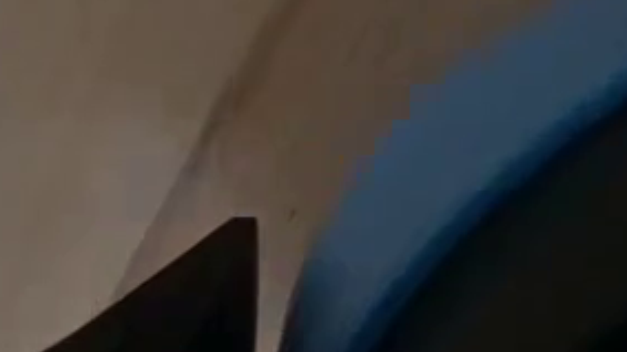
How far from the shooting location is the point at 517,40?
0.438 feet

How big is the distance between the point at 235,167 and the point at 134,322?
0.067 meters

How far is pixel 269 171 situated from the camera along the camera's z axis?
139 mm

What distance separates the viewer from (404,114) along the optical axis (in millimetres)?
137

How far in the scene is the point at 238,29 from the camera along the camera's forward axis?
12.5 centimetres

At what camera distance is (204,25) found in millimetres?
124

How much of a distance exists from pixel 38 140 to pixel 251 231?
0.163ft

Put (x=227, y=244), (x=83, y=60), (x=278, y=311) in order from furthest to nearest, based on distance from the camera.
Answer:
(x=278, y=311) → (x=83, y=60) → (x=227, y=244)

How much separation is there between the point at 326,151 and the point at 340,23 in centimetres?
2.5

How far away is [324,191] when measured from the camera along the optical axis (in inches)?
5.62

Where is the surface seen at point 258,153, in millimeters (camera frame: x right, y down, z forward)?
(-11, -4, 137)

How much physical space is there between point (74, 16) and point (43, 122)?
0.067 ft

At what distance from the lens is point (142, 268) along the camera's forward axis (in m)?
0.144

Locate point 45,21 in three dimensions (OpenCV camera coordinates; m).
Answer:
(-0.045, -0.026, 0.119)

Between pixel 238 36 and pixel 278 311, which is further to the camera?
pixel 278 311

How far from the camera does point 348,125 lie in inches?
5.39

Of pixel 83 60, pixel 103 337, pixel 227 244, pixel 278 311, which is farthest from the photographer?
pixel 278 311

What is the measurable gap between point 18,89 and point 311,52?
0.169 feet

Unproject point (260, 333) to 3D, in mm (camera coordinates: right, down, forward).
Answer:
(-11, 33, 155)

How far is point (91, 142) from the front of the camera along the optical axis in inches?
5.11

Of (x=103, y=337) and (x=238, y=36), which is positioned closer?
(x=103, y=337)

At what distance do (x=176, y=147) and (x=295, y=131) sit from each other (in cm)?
2.3

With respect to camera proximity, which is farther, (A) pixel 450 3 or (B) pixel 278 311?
(B) pixel 278 311
